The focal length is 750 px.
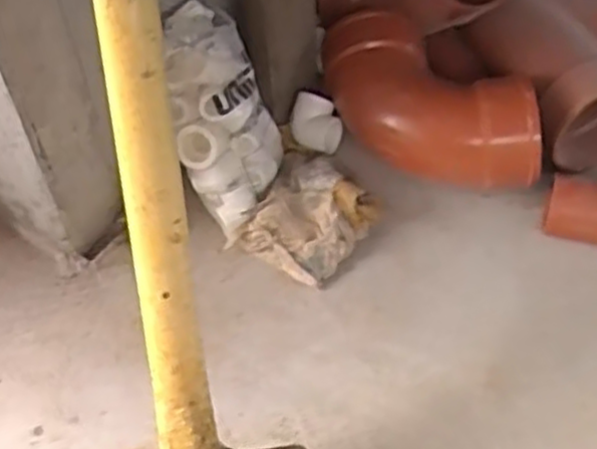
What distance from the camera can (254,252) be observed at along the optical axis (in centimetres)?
75.5

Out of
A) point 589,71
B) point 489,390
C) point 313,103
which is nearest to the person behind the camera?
point 489,390

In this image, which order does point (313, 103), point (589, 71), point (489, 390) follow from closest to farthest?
point (489, 390) < point (589, 71) < point (313, 103)

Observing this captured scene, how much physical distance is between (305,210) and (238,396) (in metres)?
0.20

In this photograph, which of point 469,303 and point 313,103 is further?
point 313,103

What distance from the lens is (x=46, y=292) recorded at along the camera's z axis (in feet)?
2.42

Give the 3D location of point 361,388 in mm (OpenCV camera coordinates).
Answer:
(56, 144, 668)

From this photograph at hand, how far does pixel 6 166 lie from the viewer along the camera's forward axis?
701 millimetres

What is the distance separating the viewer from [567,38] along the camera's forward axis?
0.75m

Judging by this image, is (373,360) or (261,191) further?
(261,191)

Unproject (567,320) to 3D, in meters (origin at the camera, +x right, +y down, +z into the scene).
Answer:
(0.246, 0.088, 0.703)

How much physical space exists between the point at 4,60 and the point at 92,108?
11.9cm

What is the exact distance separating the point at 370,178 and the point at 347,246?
0.11 meters

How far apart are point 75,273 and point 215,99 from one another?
0.23 m

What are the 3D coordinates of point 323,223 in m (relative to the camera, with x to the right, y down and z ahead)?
(0.025, -0.001, 0.754)

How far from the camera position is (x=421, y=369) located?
67.8 centimetres

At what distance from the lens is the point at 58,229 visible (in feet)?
2.41

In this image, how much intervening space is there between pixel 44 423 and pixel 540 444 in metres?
0.43

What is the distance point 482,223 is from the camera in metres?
0.78

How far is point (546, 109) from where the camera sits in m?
0.77

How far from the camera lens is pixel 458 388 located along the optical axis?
2.185 feet

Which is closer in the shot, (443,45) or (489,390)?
(489,390)

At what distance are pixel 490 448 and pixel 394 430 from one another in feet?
0.26
